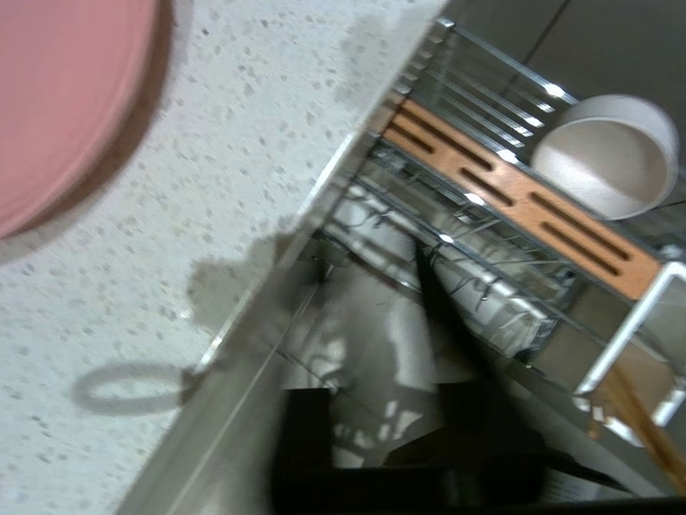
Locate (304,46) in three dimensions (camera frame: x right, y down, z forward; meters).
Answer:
(-0.014, -0.080, 0.176)

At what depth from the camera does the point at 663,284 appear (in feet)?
1.344

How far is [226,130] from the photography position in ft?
0.580

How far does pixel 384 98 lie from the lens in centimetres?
17.6

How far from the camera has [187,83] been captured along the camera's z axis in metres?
0.178

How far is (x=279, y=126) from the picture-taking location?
17.6 cm

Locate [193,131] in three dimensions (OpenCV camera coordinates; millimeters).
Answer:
(-57, -48, 178)

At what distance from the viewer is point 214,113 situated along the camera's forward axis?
177 mm

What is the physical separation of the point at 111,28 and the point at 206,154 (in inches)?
2.44

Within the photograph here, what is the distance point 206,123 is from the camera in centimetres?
17.7

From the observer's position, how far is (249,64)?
6.98 inches

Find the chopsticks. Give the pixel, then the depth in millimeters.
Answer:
(643, 428), 395 millimeters

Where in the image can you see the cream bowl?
(604, 154)

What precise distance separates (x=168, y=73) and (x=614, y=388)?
1.462 feet
